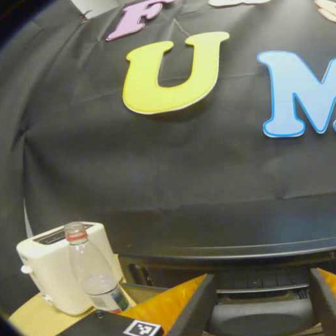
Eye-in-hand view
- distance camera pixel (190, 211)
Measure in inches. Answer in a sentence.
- In camera coordinates, pixel (190, 211) has a depth of 13.4 inches.
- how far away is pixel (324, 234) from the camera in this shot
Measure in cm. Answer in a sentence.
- Pixel (324, 234) appears at a camera distance of 15.2 centimetres.
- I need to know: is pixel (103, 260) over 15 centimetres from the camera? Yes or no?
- yes
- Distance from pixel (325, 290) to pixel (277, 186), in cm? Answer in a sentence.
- From pixel (277, 186) to pixel (325, 290) it is 43.7 centimetres.
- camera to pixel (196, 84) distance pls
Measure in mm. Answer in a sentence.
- Pixel (196, 84) is at a depth of 524 millimetres.
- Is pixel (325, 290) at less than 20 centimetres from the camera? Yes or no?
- yes
